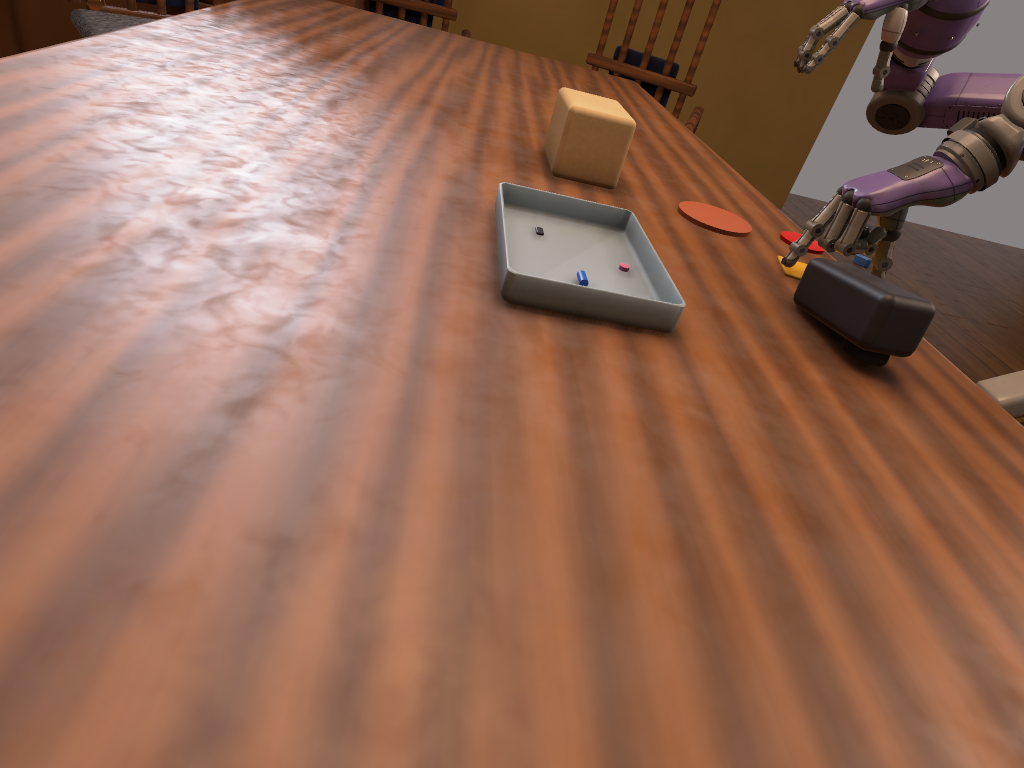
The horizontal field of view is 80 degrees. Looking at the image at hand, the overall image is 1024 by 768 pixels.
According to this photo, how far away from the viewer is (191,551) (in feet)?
0.813

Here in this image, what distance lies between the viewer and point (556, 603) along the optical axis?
269 mm

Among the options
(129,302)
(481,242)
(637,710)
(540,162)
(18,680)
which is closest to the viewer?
(18,680)

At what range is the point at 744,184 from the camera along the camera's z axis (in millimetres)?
1038

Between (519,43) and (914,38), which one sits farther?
(519,43)

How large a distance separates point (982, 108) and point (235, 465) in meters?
1.243

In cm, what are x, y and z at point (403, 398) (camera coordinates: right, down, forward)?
(-6.4, 0.8, 35.9)

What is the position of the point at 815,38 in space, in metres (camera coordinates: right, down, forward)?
(0.438, -0.499, 0.886)

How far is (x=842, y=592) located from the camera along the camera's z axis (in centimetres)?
31.5

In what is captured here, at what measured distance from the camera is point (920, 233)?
4.547 m

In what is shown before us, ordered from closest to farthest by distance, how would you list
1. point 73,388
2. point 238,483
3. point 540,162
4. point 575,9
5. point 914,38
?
point 238,483, point 73,388, point 540,162, point 914,38, point 575,9

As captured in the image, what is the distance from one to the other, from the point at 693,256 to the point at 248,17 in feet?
3.480

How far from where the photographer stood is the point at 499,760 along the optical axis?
0.694ft

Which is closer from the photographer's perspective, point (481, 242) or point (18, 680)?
point (18, 680)

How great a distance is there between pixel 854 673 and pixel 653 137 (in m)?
1.100

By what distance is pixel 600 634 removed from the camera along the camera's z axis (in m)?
0.261

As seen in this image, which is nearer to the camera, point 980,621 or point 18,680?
point 18,680

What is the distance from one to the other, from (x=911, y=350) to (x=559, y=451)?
0.362 metres

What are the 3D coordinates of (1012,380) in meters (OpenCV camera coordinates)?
(0.890, -0.006, 1.090)

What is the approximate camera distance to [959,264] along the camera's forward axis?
4.058 meters

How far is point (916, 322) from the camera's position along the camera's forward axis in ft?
1.675

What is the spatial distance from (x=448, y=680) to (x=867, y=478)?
0.317m

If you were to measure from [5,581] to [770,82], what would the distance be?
4.192 metres
